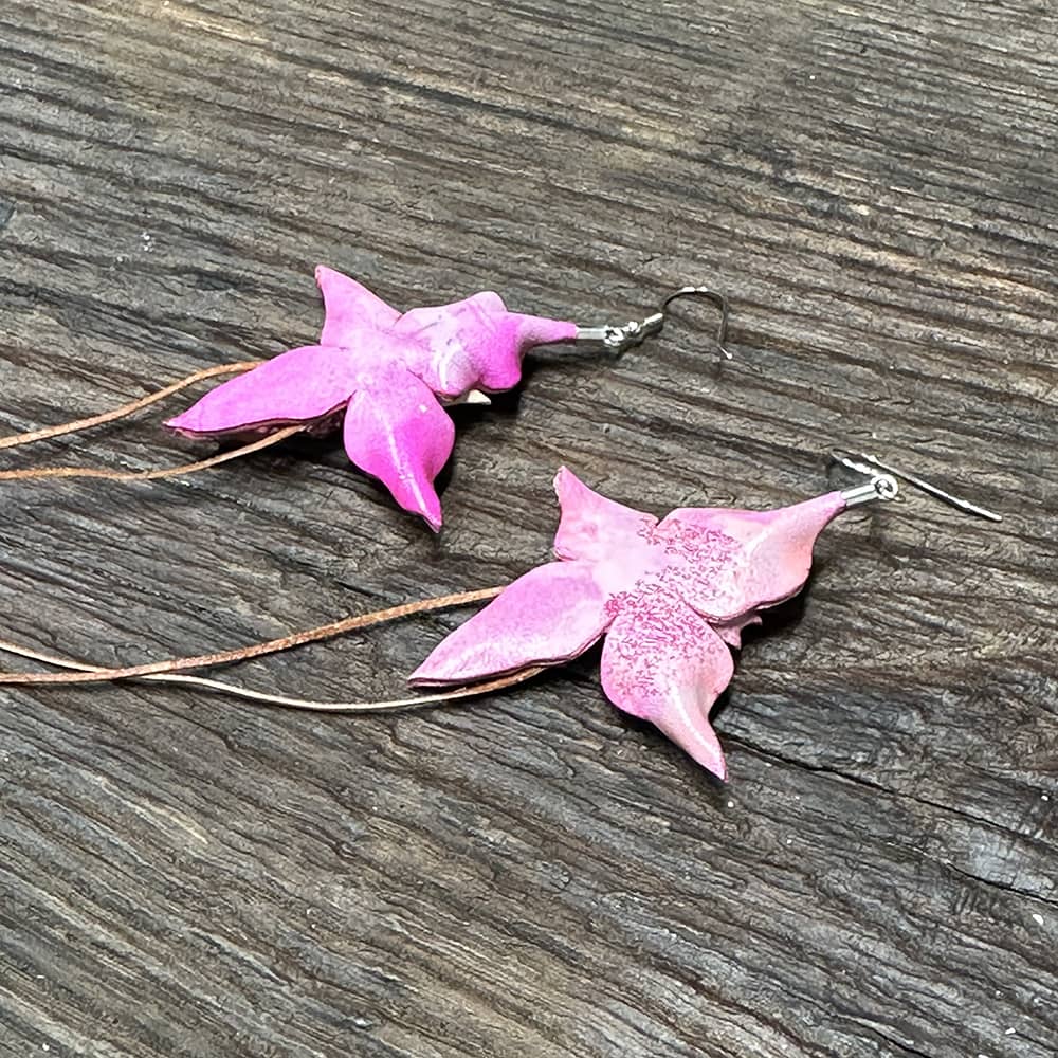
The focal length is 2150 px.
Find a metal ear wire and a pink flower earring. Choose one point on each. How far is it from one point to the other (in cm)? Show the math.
Metal ear wire: pixel (911, 478), depth ≈ 24.2 cm
Pink flower earring: pixel (656, 597), depth ≈ 23.0 cm
Offset across the image ≈ 3.2 cm
Depth offset = 24.2 − 23.0 = 1.2 cm
Total distance = √(offset across the image² + depth offset²) = √(3.2² + 1.2²) = 3.4 cm
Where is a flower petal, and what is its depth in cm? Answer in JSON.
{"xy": [523, 627], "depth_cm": 22.9}
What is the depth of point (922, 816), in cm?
22.1
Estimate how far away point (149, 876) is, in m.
0.225
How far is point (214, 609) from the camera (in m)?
0.239
